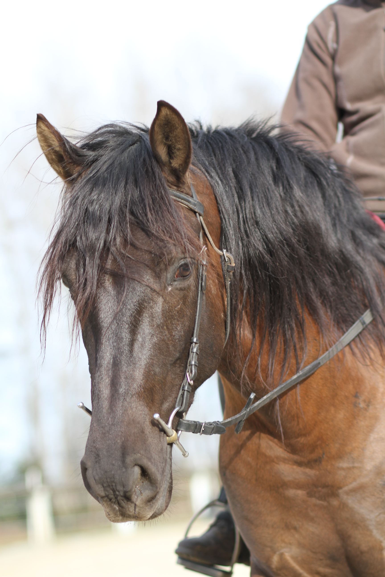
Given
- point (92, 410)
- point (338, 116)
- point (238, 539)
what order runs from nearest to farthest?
1. point (92, 410)
2. point (238, 539)
3. point (338, 116)

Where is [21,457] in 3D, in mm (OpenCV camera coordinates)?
(-5882, 5836, 36875)

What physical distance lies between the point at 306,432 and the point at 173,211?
4.12ft

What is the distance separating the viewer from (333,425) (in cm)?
445

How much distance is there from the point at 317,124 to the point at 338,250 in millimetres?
2500

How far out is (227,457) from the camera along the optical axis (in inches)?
203

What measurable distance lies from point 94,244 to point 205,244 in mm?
508

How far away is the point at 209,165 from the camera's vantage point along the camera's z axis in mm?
4449

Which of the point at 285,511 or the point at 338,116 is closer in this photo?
the point at 285,511

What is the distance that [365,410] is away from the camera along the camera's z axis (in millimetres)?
4492

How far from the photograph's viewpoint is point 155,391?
11.5 ft

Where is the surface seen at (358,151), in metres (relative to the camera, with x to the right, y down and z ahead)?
(0.99, -0.82, 6.37)

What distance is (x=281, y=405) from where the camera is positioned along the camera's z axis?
4.50 m

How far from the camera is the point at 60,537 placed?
26484mm

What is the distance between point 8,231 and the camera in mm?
34406

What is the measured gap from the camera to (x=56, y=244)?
12.9ft

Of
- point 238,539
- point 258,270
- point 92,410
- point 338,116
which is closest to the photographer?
point 92,410

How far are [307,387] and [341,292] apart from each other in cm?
48

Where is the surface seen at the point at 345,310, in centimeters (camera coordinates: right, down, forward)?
(68, 10, 473)

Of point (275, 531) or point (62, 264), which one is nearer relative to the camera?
point (62, 264)

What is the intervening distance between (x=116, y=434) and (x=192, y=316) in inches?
26.0

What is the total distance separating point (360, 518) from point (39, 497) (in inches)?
891

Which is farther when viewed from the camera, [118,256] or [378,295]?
[378,295]
